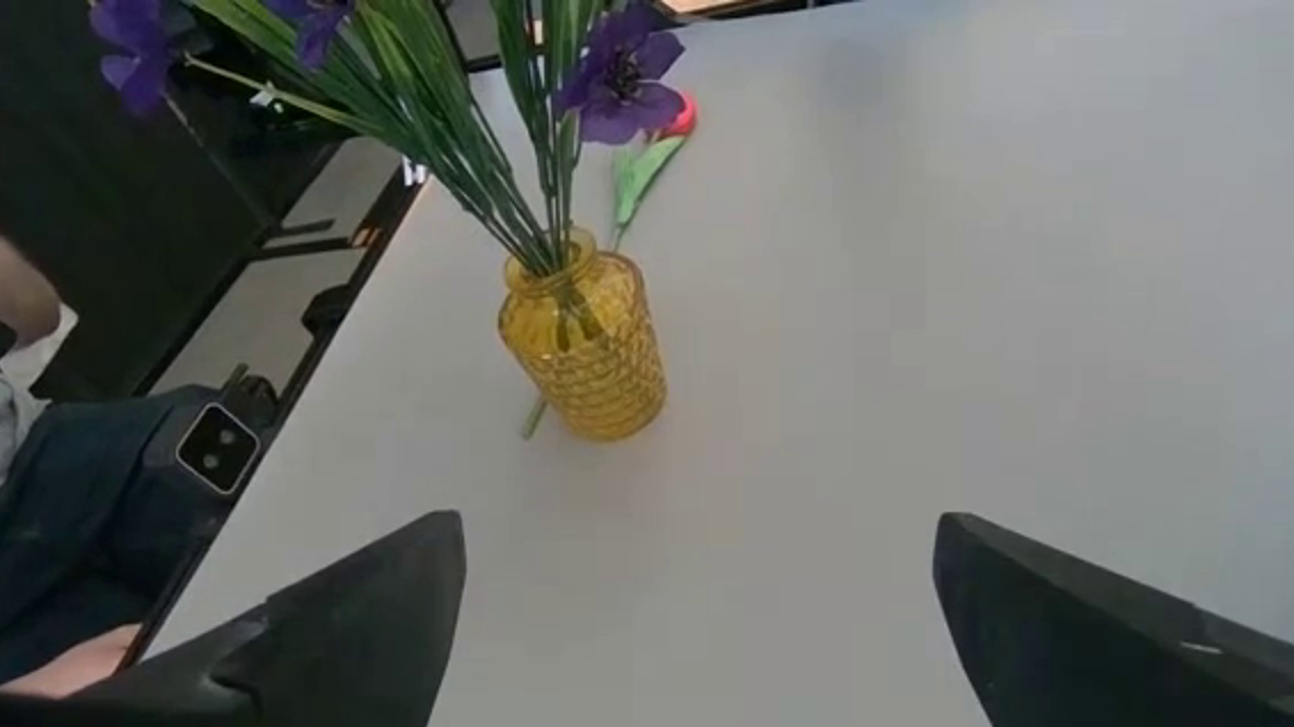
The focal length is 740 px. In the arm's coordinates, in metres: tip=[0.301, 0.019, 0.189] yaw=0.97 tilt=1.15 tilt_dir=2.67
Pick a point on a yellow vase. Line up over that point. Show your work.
Yellow vase: at (574, 312)
Going straight down, the gripper lands: below the image
Offset right in the image ~ -0.070 m
Offset up in the image ~ 0.205 m
Image right, in the arm's axes = (cos(yaw), sin(yaw)) = (cos(0.97), sin(0.97)) = (0.565, 0.825)
Image up, in the arm's axes = (-sin(yaw), cos(yaw)) = (-0.825, 0.565)
Move = offset right * image right + offset up * image up = -0.070 * (0.565, 0.825) + 0.205 * (-0.825, 0.565) = (-0.209, 0.058) m
New position = tip + move = (0.301, 0.019) + (-0.209, 0.058) = (0.092, 0.077) m
Length of the move = sqrt((-0.209)**2 + 0.058**2) = 0.217 m
Lined up already (within 0.02 m)? 0.217 >= 0.02, so no
